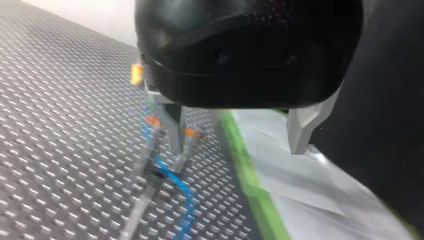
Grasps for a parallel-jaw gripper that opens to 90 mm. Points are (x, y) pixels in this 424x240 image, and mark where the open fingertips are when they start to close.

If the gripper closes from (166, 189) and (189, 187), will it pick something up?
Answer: Yes

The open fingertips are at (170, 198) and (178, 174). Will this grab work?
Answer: No

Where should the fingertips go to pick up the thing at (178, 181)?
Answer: [[164, 188], [184, 182]]

